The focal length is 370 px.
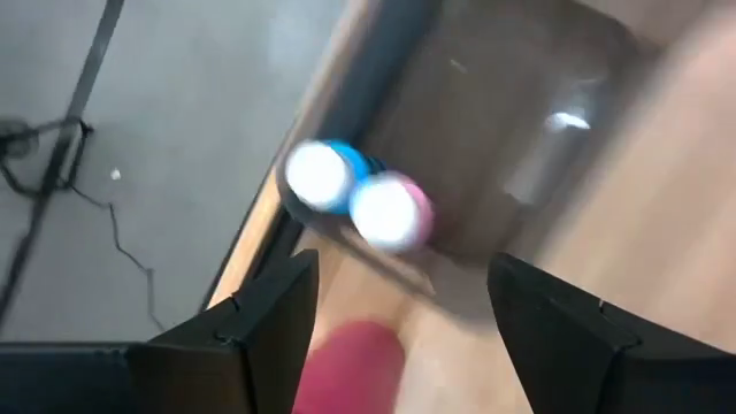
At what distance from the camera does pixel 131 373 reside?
35mm

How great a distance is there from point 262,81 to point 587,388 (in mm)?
1303

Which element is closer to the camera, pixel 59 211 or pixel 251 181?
pixel 251 181

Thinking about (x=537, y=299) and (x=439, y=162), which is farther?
(x=439, y=162)

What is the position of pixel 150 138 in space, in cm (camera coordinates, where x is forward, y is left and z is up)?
(134.3, 80.2, 26.2)

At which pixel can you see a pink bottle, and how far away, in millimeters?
(390, 209), 151 millimeters

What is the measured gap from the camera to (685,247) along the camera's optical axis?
0.700 feet

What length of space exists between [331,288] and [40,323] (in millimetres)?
1874

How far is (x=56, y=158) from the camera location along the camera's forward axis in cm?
145.1

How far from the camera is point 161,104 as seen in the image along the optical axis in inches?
52.11

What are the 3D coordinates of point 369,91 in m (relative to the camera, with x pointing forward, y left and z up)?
(0.243, 0.001, 0.078)

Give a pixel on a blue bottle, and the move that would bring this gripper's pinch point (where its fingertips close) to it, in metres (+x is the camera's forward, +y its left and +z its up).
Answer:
[328, 176], offset (0.048, 0.028, 0.034)

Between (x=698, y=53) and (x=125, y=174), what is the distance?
1.604 meters

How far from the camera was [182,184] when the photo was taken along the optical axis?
4.324 ft

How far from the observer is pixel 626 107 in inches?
8.56

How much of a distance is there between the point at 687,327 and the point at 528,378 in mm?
200

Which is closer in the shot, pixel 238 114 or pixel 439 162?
pixel 439 162

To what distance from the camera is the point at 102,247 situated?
1.421 m

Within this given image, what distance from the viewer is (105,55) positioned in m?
1.378
